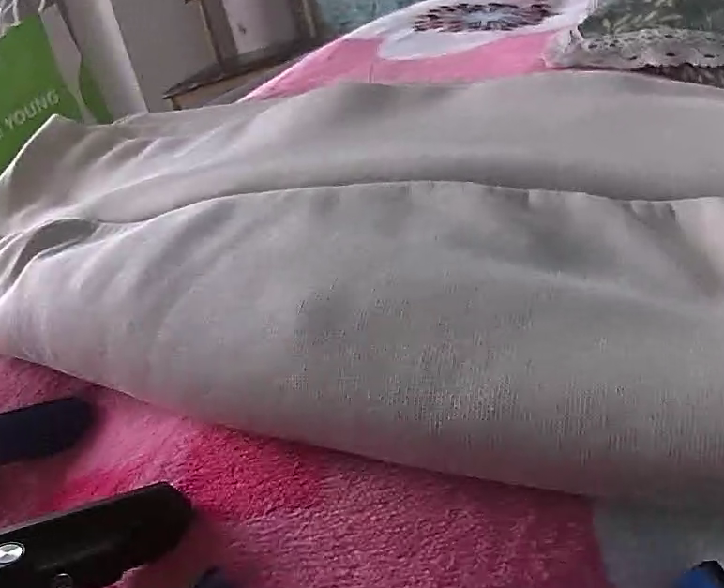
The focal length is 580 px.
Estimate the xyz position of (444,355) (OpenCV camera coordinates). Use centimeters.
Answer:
(1.6, 1.2, 11.0)

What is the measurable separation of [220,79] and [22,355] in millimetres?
1562

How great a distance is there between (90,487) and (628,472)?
148 mm

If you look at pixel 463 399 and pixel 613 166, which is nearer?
pixel 463 399

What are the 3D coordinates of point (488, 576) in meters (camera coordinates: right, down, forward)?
(0.024, 0.055, 0.101)

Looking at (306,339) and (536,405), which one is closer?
(536,405)

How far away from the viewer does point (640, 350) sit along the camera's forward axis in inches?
3.84

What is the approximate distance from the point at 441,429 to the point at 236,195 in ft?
0.372

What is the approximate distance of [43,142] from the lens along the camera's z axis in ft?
1.097

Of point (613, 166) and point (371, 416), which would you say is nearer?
point (371, 416)

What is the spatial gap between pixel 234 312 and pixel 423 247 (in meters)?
0.047

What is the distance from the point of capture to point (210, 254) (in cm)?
15.5

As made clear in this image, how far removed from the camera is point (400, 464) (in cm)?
12.5

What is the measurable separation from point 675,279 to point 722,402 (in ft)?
0.124

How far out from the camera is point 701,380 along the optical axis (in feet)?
0.294

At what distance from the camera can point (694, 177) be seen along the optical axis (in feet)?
0.448

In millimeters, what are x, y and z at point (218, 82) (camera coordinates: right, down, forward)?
(-429, -629, 1575)

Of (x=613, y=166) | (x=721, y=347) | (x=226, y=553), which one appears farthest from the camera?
(x=613, y=166)

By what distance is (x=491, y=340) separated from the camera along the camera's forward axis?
0.355ft

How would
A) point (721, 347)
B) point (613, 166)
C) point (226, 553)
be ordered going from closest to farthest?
point (721, 347)
point (226, 553)
point (613, 166)

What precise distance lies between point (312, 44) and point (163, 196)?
1.742 metres

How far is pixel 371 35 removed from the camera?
49.2 cm

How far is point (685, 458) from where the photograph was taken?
0.086m
